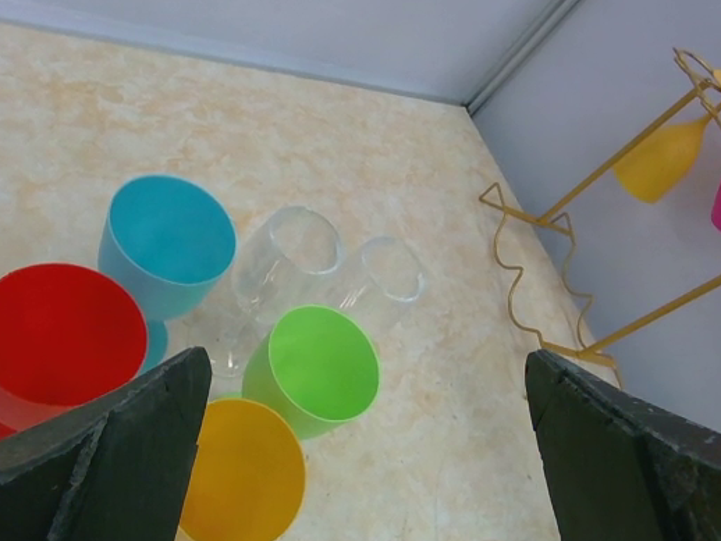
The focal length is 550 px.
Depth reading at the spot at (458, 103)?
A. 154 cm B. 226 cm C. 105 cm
C
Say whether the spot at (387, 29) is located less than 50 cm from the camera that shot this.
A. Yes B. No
B
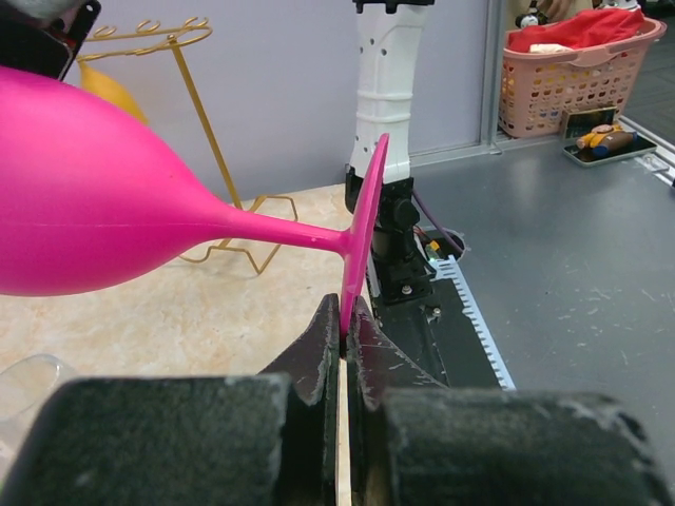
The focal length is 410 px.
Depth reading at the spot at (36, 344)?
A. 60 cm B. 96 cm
A
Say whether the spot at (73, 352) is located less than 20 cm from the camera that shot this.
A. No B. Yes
A
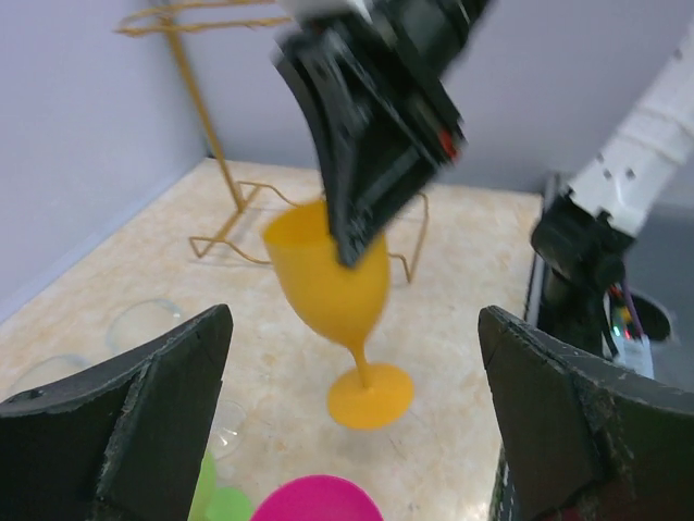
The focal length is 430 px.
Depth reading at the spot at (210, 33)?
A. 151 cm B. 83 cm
B
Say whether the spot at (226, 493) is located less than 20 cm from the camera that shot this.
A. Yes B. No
B
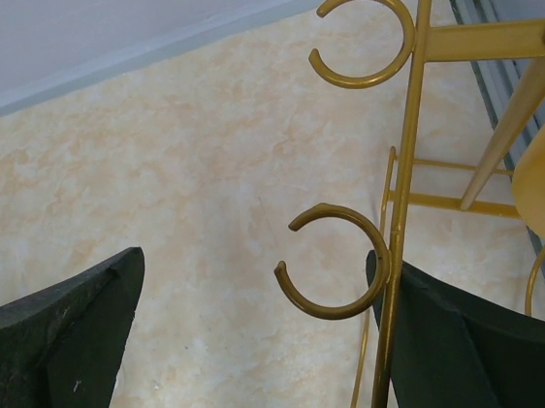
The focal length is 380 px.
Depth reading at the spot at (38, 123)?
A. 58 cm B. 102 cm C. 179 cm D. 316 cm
A
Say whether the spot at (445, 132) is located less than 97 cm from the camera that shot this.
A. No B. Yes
B
